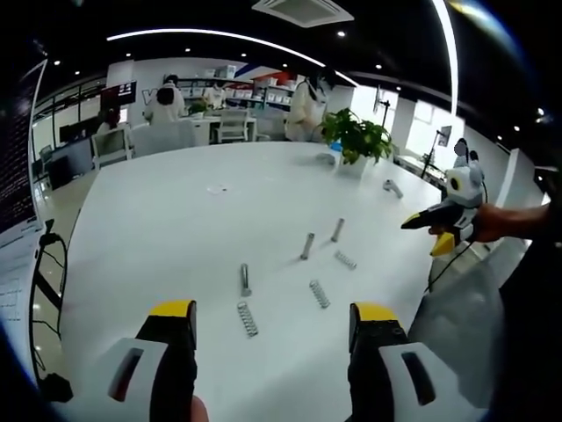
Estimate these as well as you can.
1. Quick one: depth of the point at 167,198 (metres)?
0.470 m.
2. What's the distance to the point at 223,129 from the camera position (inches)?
106.2 in.
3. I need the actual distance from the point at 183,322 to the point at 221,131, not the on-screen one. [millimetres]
3138 mm.
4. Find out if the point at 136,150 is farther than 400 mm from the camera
Yes.
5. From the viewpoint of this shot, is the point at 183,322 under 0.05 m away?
No.
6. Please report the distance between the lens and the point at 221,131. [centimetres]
270.1 cm.
